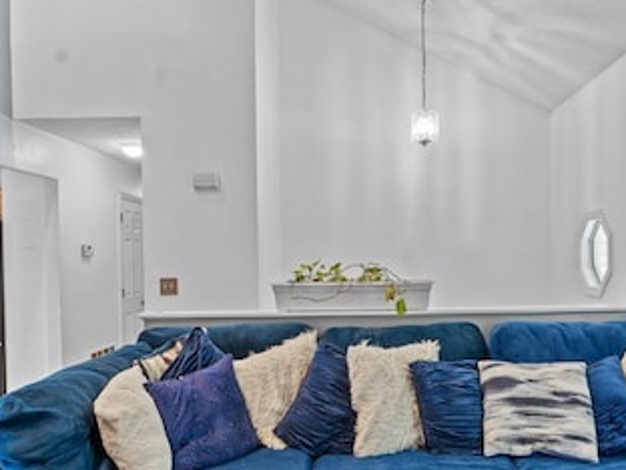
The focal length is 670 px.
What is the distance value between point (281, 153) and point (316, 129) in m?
0.35

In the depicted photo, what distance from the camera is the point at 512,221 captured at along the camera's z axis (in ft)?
18.6

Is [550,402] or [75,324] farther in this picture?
[75,324]

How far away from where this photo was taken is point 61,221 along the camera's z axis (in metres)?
5.24

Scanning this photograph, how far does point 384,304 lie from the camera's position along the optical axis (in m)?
3.62

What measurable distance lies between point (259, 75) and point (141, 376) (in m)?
2.67

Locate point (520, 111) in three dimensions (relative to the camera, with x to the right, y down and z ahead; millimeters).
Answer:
(1791, -1056, 5697)

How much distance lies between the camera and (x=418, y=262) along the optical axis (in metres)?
5.72

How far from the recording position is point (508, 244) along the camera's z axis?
568 cm

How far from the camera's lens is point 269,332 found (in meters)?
3.04

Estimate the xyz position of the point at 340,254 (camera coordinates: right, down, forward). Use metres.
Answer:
(0.24, 0.17, 5.70)

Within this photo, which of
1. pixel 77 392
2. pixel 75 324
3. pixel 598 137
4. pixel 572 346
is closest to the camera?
pixel 77 392

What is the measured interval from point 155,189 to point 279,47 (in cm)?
199

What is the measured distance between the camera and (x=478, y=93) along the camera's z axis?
573cm

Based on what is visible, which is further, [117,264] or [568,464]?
[117,264]

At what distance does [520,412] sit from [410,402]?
1.45 feet

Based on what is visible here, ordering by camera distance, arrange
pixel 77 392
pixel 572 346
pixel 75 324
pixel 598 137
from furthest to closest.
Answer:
pixel 75 324 > pixel 598 137 > pixel 572 346 > pixel 77 392

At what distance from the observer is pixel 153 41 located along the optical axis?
448 cm

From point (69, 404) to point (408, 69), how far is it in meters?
4.40

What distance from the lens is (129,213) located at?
21.8 feet

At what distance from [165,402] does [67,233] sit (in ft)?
10.7

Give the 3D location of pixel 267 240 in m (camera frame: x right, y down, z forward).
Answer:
(-0.31, 0.04, 4.84)

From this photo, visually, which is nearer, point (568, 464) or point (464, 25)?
point (568, 464)
